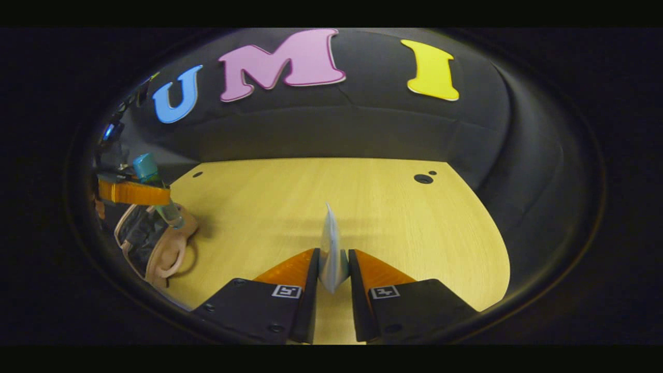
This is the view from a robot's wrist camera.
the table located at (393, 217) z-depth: 10.5 in
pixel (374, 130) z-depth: 16.5 in
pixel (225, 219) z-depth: 11.3 in
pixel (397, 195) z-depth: 12.4 in
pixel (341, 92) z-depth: 12.7 in
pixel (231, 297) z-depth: 1.9 in
